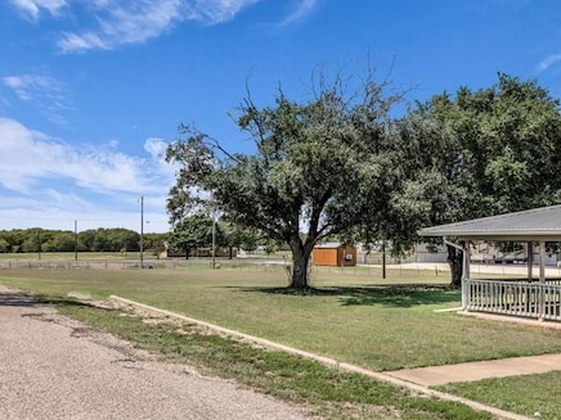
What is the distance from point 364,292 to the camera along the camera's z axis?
22981 mm

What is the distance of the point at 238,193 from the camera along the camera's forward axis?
21.9m

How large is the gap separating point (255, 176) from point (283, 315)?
818cm

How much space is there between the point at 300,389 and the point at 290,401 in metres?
0.53

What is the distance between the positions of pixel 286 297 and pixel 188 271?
26.5 m

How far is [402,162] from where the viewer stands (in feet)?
72.0

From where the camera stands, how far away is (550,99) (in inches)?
1100

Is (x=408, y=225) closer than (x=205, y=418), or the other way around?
(x=205, y=418)

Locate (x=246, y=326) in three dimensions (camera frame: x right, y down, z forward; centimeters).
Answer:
(-71, 246, 1234)

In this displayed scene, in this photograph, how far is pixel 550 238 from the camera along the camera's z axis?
13.4m

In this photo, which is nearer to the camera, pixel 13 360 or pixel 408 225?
pixel 13 360

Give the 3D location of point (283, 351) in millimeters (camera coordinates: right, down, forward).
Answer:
(55, 2287, 9435)

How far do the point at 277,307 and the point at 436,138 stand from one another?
10763 millimetres

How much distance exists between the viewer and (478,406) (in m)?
5.97

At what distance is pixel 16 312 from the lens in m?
14.4

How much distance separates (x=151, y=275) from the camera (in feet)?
126

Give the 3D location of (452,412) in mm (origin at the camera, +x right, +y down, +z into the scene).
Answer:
(1713, 2026, 5724)

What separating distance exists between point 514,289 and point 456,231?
211 centimetres

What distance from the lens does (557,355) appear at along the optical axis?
9.32 m

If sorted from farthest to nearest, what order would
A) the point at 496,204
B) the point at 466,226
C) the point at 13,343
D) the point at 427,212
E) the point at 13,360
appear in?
the point at 496,204 → the point at 427,212 → the point at 466,226 → the point at 13,343 → the point at 13,360

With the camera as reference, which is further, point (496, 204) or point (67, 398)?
point (496, 204)

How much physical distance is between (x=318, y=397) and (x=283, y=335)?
4666 millimetres

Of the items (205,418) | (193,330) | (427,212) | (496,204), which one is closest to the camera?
(205,418)
